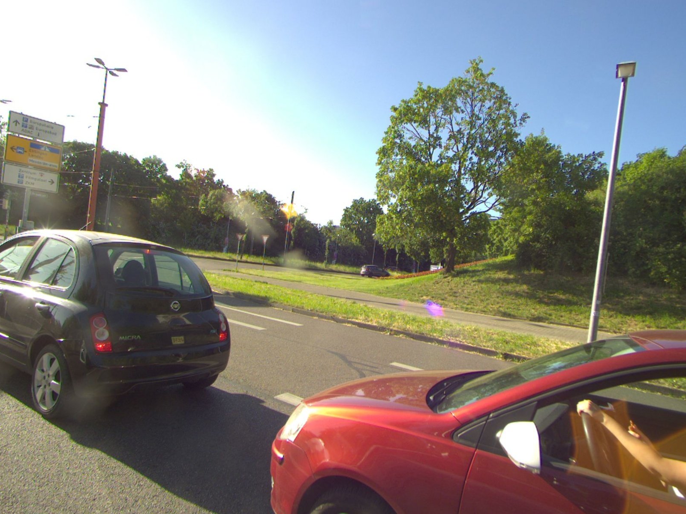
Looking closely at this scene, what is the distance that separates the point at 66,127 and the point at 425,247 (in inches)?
1182

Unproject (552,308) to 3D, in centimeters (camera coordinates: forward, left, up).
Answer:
(1675, -830, -196)

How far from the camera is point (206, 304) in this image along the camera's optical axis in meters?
4.23

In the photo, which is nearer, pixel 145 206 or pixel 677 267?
pixel 677 267

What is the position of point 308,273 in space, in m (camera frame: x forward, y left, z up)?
(41.68, 3.37, -1.52)

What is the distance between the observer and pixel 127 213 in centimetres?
6443

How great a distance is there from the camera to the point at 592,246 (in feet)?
64.3

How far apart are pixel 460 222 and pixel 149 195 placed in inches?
2315

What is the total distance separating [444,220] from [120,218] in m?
59.9

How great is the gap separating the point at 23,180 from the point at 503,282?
76.4 feet

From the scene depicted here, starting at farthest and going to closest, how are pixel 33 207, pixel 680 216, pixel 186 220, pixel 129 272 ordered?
pixel 186 220, pixel 33 207, pixel 680 216, pixel 129 272

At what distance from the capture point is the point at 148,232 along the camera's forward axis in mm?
69739

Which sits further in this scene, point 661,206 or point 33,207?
point 33,207

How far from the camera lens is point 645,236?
17.8m

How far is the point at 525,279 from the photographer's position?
2027cm

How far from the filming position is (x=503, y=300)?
61.2ft

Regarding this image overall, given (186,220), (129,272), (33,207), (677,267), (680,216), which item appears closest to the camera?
(129,272)

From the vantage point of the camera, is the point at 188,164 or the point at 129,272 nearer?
the point at 129,272

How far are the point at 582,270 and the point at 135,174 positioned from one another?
62.5 meters

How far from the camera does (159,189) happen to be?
71.1 m

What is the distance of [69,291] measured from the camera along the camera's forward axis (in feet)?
13.9

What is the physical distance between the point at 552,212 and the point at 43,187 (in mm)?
24326

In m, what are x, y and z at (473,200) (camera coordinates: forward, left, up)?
(24.15, -7.42, 3.07)
